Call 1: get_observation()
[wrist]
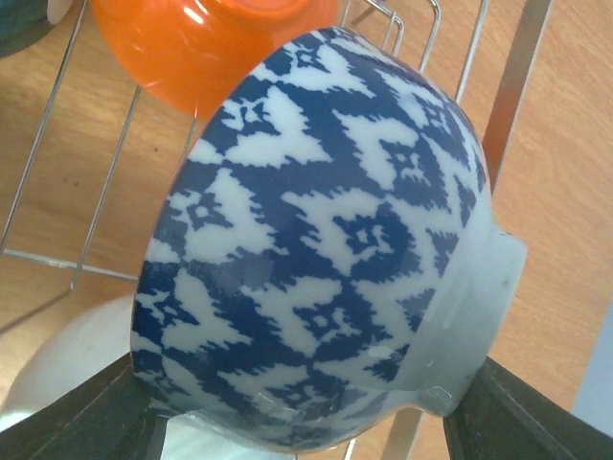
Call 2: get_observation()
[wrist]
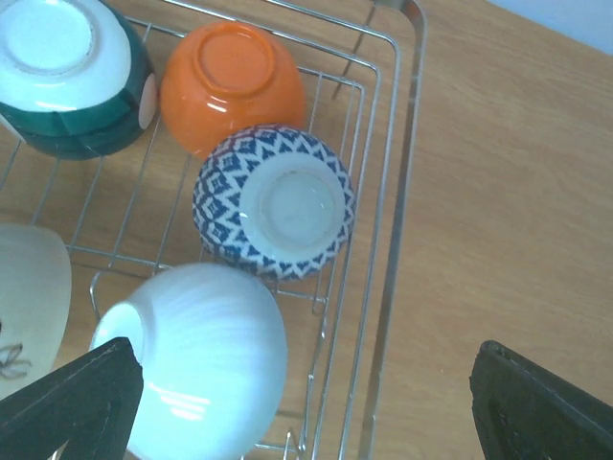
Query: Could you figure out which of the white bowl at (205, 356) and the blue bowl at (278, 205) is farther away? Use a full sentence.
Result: Between the white bowl at (205, 356) and the blue bowl at (278, 205), the one lying at greater depth is the blue bowl.
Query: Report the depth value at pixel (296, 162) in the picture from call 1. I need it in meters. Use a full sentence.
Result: By my estimate, pixel (296, 162) in the picture from call 1 is 0.061 m from the camera.
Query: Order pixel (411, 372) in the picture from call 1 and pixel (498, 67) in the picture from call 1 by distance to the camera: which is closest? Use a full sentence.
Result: Of pixel (411, 372) in the picture from call 1 and pixel (498, 67) in the picture from call 1, the lower depth value goes to pixel (411, 372) in the picture from call 1.
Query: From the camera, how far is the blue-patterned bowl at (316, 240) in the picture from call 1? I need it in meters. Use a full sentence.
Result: The blue-patterned bowl at (316, 240) in the picture from call 1 lies at roughly 0.059 m from the camera.
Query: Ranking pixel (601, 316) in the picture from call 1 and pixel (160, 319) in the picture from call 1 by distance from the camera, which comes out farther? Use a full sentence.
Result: Seen from the camera, of pixel (601, 316) in the picture from call 1 and pixel (160, 319) in the picture from call 1 the further one is pixel (601, 316) in the picture from call 1.
